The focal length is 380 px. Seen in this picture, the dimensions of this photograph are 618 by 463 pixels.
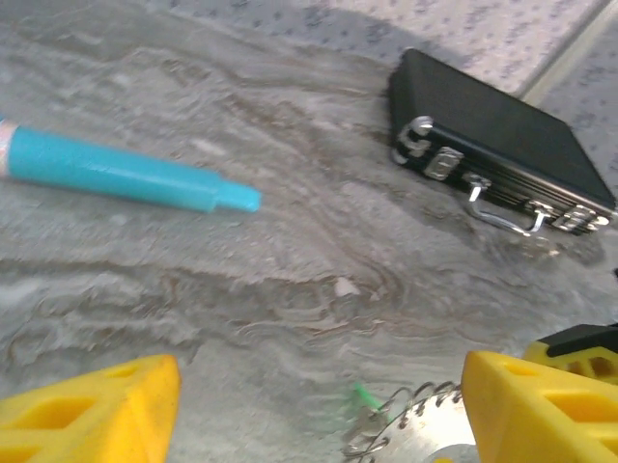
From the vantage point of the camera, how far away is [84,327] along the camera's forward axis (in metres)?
0.219

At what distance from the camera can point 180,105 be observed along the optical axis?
37.1 cm

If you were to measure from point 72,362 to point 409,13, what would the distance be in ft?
2.159

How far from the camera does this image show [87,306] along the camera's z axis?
0.745ft

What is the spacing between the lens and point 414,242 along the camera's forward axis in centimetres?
37.9

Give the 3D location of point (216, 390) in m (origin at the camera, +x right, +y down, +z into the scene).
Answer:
(-0.058, 0.095, 0.226)

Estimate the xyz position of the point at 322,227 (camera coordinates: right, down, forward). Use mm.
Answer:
(8, -5, 343)

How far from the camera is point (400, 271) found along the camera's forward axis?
0.347m

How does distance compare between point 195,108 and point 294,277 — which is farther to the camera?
point 195,108

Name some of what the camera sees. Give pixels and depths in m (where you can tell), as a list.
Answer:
- green key [367, 395]: 0.260 m
- keyring [435, 439]

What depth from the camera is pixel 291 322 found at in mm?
273

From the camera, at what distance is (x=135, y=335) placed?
0.228 metres

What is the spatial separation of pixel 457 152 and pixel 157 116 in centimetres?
31.3

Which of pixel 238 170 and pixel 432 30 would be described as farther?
pixel 432 30

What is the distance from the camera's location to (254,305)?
27.0 cm

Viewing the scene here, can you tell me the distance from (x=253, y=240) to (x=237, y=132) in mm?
133

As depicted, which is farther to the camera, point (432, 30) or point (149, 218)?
point (432, 30)

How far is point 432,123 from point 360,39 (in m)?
0.300
